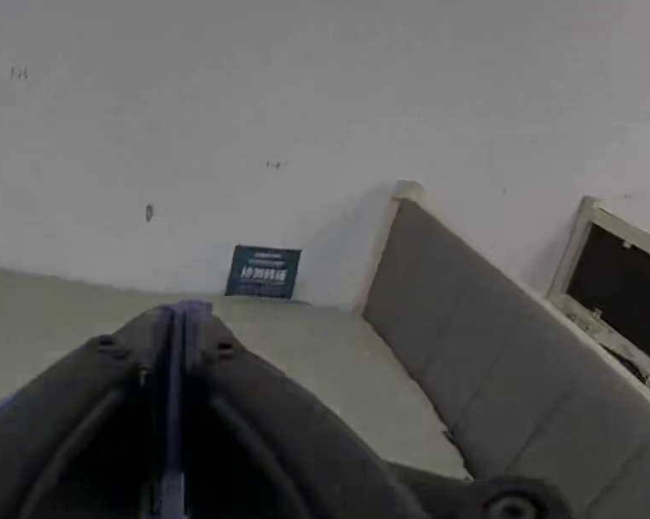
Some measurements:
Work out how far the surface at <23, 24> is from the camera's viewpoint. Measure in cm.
about 77 cm
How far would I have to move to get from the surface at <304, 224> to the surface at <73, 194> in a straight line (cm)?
about 57 cm
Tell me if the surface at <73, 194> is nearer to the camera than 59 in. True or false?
true
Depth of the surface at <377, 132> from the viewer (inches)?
about 47 in
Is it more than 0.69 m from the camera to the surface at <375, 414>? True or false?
true
